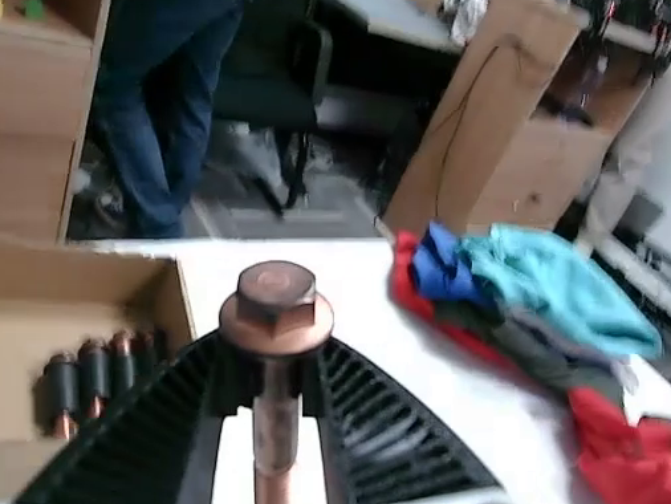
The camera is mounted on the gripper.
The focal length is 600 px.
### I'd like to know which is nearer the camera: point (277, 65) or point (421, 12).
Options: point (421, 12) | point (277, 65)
point (277, 65)

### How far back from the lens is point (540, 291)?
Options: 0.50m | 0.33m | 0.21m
0.50m

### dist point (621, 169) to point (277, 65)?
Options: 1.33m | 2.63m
1.33m

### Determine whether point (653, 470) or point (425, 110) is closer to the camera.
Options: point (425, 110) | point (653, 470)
point (653, 470)

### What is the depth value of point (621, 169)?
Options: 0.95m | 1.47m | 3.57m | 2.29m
2.29m

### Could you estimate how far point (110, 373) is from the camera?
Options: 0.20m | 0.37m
0.37m

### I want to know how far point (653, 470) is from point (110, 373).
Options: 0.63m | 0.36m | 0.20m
0.36m

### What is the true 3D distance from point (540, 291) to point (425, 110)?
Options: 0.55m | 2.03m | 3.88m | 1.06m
2.03m

